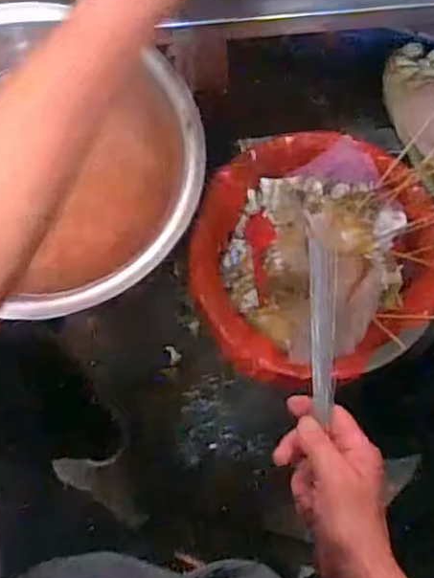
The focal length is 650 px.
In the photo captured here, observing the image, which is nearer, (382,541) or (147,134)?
(382,541)

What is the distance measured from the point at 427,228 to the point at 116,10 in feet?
1.506

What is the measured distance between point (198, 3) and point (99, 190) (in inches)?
8.91

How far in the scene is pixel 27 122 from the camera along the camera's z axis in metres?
0.322

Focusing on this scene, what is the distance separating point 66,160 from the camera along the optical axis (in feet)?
1.111

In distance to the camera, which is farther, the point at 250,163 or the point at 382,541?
the point at 250,163

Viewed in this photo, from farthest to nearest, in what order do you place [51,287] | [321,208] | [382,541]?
1. [321,208]
2. [51,287]
3. [382,541]

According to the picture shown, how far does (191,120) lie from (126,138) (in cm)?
7.9

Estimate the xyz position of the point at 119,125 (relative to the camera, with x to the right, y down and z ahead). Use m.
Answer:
(-0.102, -0.172, 0.668)

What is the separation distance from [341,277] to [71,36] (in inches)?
17.35

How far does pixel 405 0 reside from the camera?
511 mm

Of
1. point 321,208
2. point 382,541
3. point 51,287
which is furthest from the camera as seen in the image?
point 321,208

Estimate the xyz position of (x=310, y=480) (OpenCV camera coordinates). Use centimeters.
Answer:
(7.0, 13.9, 49.1)

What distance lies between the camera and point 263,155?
69.5cm

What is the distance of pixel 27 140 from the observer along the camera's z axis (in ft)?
1.059

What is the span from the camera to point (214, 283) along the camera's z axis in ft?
2.182

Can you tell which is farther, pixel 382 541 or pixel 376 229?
pixel 376 229

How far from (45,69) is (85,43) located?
2.4cm

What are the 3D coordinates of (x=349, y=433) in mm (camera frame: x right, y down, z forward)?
(101, 108, 504)

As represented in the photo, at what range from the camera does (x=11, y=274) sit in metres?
0.336

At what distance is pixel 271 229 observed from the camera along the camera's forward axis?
0.717m

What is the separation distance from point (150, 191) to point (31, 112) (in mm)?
375

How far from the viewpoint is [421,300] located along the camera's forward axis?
66.3 cm
